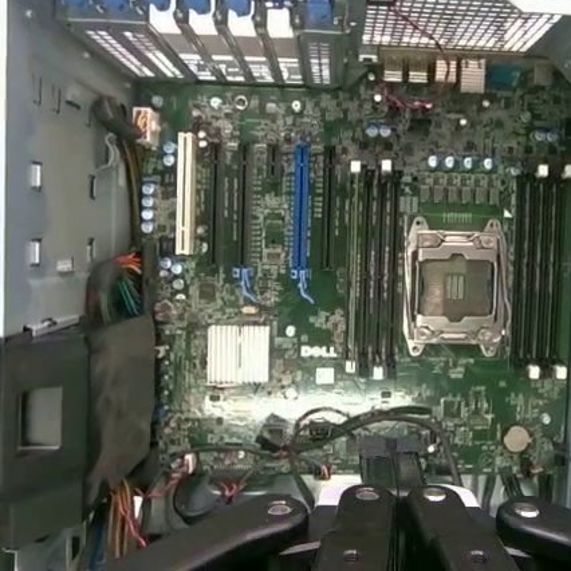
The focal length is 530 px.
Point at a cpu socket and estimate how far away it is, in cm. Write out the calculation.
Pixel: (455, 286)
Edges: (457, 231), (457, 343)
Apparent size = 343 - 231 = 112 px
Physical size ≈ 8.4 cm
Distance from the camera = focal length * physical size / apparent size = 530 * 8.4 / 112 = 39.8 cm
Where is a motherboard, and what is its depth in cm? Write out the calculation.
Pixel: (362, 241)
Edges: (355, 83), (371, 408)
Apparent size = sqrt((371 - 355)^2 + (408 - 83)^2) = 325 px
Physical size ≈ 24.2 cm
Distance from the camera = focal length * physical size / apparent size = 530 * 24.2 / 325 = 39.5 cm
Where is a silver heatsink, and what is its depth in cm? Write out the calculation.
Pixel: (237, 349)
Edges: (208, 355), (268, 355)
Apparent size = 268 - 208 = 60 px
Physical size ≈ 4.3 cm
Distance from the camera = focal length * physical size / apparent size = 530 * 4.3 / 60 = 38.0 cm
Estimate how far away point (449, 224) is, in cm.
39.5
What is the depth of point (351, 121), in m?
0.389
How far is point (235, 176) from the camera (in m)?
0.385
